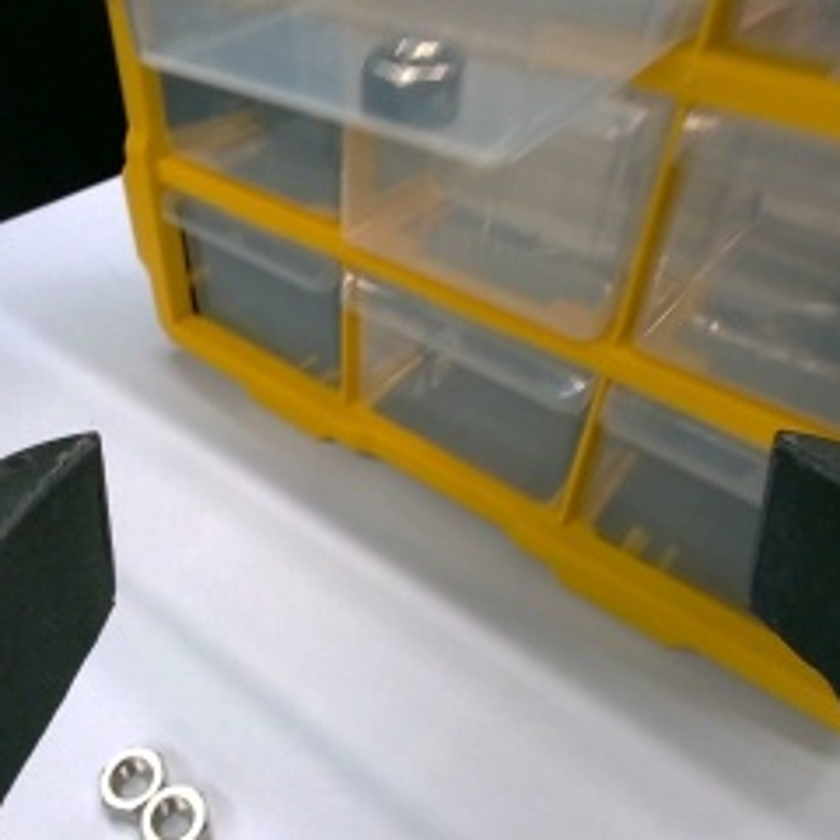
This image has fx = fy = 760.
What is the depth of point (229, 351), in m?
0.413
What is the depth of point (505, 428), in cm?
32.3
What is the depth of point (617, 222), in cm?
23.7
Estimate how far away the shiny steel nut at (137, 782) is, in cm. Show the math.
True span ≈ 2.0 cm
Endpoints: (103, 782), (162, 782)
Apparent span = 162 - 103 = 59 px
Depth = focal length × true span / apparent span = 760 × 2.0 / 59 = 25.8 cm
